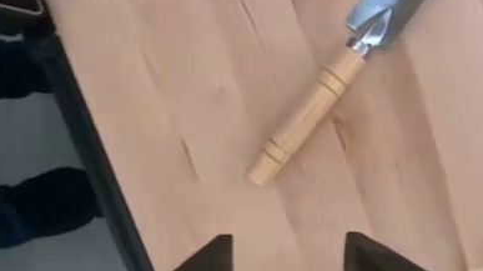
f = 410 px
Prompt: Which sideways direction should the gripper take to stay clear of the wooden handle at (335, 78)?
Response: left

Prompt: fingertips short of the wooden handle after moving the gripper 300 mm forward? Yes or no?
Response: no

